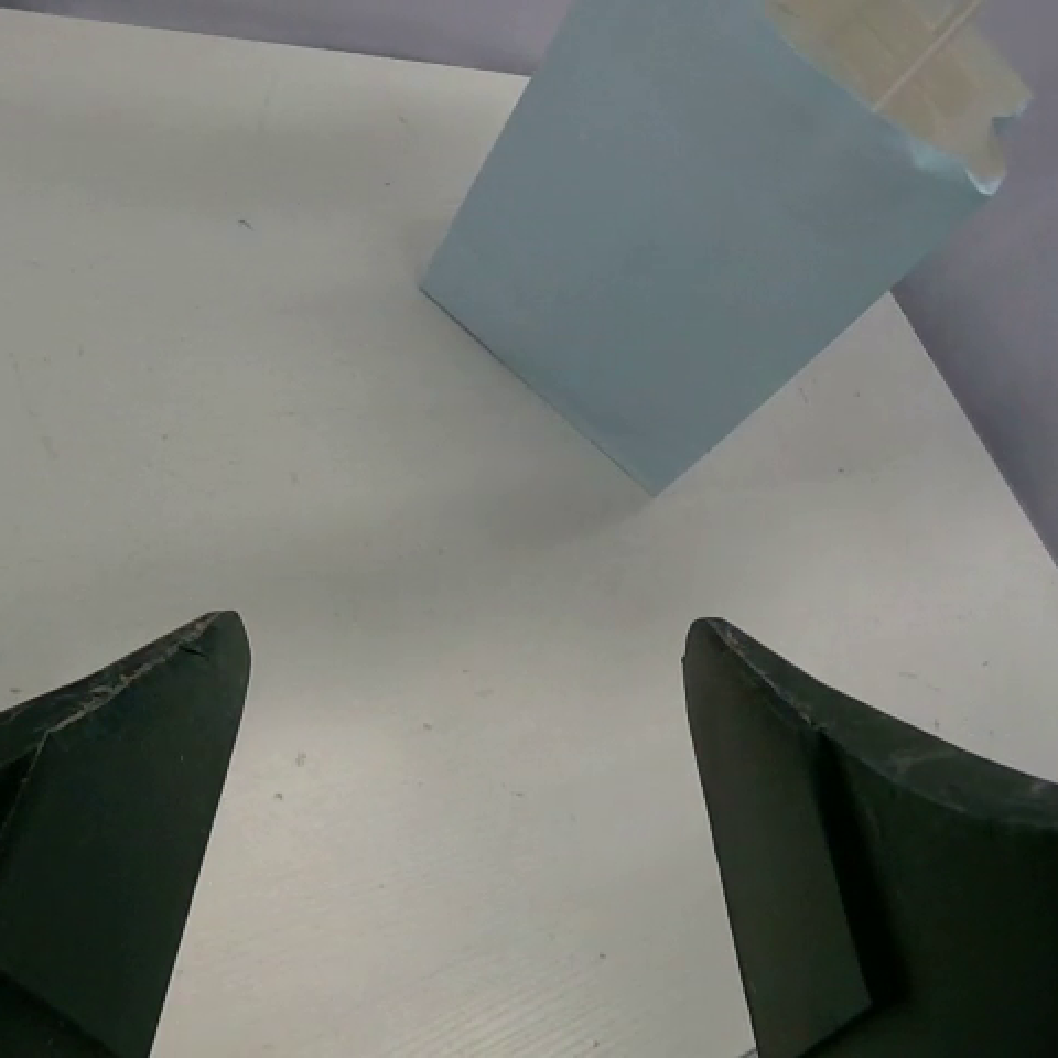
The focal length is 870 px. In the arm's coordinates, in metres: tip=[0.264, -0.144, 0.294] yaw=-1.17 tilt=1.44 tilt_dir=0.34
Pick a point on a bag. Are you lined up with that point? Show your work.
Bag: at (717, 175)
Going straight down, the gripper lands at: (213, 883)
Gap right in the image ≈ 0.149 m
Gap up in the image ≈ 0.291 m
Image right, in the arm's axes = (cos(yaw), sin(yaw)) = (cos(-1.17), sin(-1.17)) = (0.390, -0.921)
Image up, in the arm's axes = (-sin(yaw), cos(yaw)) = (0.921, 0.390)
Move = gap right × image right + gap up × image up = 0.149 × (0.390, -0.921) + 0.291 × (0.921, 0.390) = (0.326, -0.024) m
Target = tip + move = (0.264, -0.144) + (0.326, -0.024) = (0.590, -0.168) m
Length of the move = √(0.326² + (-0.024)²) = 0.327 m
Lined up (within 0.02 m)? 0.327 ≥ 0.02, so no
